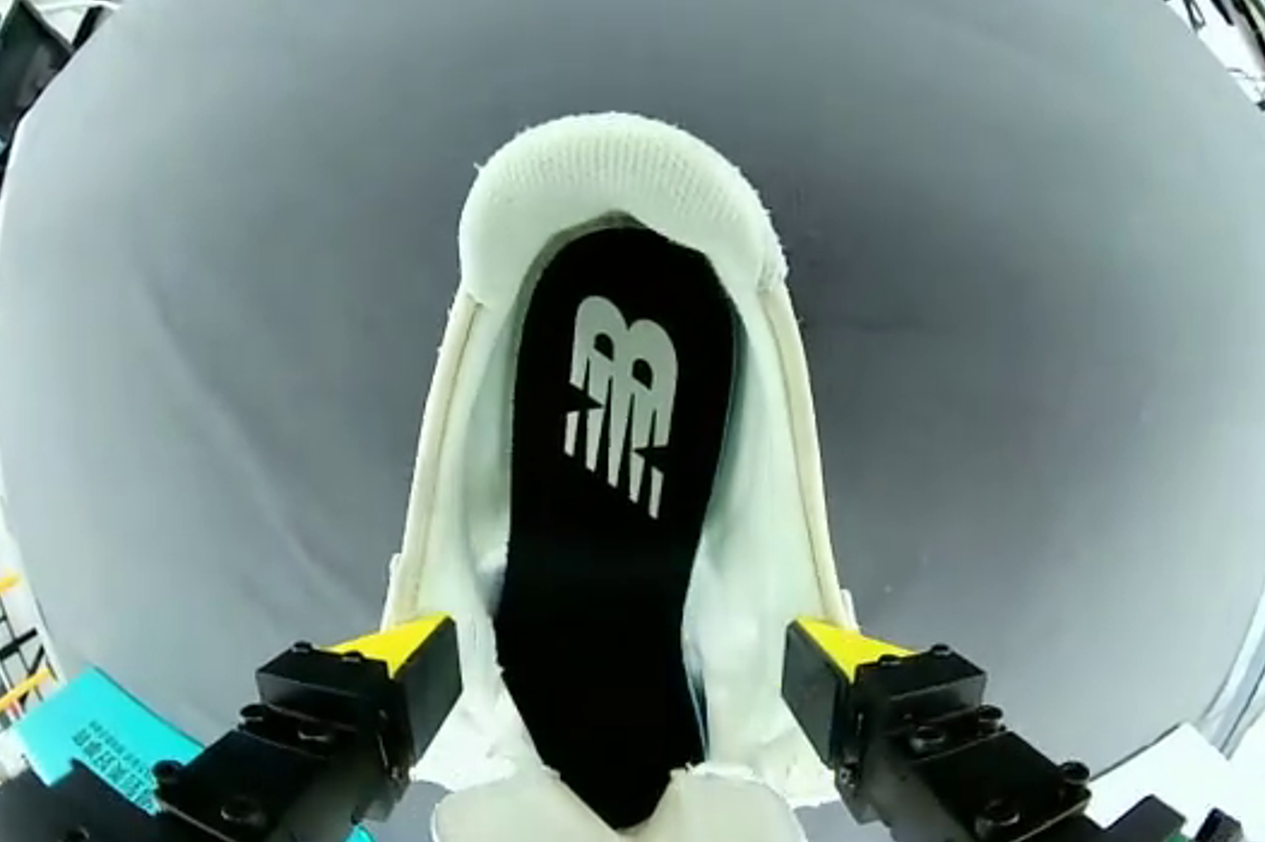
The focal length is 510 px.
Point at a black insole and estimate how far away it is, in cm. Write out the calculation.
Position in the image: (624, 364)
Edge pixels: (510, 513), (699, 530)
Size in the image = √((699 - 510)² + (530 - 513)²) = 190 px
Actual size ≈ 5.4 cm
Depth = focal length · actual size / size in the image = 510 · 5.4 / 190 = 14.5 cm
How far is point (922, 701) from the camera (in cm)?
6.1
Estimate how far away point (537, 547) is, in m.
0.142
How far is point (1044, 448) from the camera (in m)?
0.169
